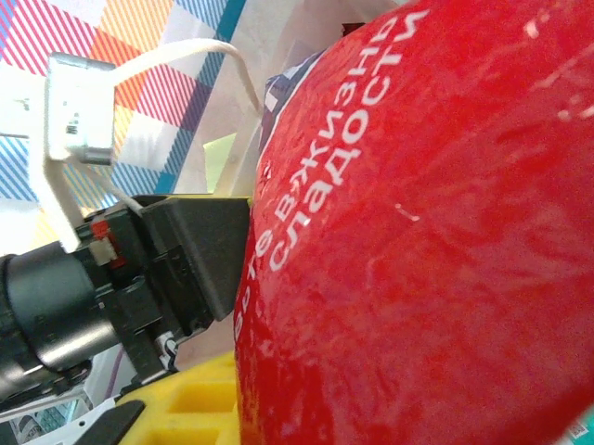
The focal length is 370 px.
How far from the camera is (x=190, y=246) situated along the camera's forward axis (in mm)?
159

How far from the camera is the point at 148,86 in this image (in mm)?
574

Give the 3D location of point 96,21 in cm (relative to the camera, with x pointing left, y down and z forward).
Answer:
(26.1, -27.0, 48.3)

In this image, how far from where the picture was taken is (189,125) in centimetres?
66.6

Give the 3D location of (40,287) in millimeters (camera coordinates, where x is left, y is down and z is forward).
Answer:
(102, 26, 146)

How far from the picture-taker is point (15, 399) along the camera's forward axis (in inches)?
6.24

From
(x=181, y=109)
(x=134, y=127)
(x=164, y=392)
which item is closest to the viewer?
(x=164, y=392)

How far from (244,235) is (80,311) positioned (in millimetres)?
74

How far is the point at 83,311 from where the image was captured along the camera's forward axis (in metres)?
0.15

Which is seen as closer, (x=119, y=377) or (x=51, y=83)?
(x=51, y=83)

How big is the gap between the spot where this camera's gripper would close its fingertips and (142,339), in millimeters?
78

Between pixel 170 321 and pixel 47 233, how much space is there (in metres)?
0.52

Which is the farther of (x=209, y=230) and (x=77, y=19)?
(x=77, y=19)

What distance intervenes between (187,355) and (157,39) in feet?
1.57

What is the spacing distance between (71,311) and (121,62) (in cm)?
49.4

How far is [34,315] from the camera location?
0.14m

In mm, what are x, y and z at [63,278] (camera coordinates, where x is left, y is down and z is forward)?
(94, 22, 148)

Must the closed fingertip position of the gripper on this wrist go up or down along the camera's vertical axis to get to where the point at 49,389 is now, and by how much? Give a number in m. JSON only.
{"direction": "down", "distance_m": 0.040}

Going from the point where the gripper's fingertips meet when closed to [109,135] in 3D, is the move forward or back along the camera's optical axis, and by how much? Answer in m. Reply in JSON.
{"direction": "forward", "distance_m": 0.056}

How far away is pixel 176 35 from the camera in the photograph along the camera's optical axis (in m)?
0.57

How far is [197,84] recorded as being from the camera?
2.094ft

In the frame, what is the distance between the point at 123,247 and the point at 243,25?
20.70 inches

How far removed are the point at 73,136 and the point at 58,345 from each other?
0.279 ft

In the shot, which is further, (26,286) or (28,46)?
(28,46)

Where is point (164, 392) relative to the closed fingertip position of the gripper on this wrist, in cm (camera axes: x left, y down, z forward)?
(2.5, -0.4, -2.6)

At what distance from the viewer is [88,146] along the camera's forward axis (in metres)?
0.15

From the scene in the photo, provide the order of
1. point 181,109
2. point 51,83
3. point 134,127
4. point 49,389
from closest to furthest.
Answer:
point 51,83
point 49,389
point 134,127
point 181,109
